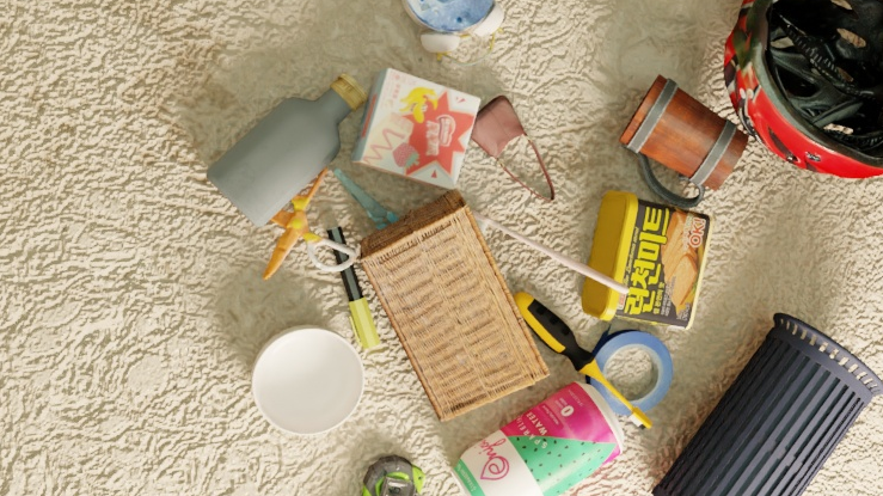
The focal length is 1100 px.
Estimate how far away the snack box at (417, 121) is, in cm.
104.9
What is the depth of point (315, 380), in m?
1.02
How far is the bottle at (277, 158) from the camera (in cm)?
102.9
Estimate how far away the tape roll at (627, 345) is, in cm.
116.9
